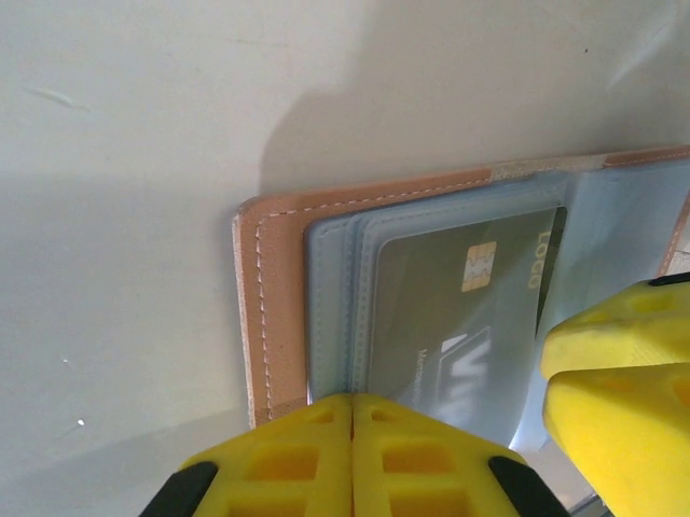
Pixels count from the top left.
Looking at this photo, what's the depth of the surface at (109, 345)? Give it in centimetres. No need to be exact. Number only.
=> 7
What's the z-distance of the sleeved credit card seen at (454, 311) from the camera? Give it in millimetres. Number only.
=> 99
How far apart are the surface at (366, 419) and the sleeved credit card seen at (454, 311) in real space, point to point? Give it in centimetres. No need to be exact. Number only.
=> 4
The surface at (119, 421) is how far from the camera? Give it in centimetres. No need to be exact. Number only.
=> 8
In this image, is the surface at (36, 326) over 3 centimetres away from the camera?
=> Yes.
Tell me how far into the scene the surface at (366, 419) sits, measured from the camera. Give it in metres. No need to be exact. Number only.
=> 0.08
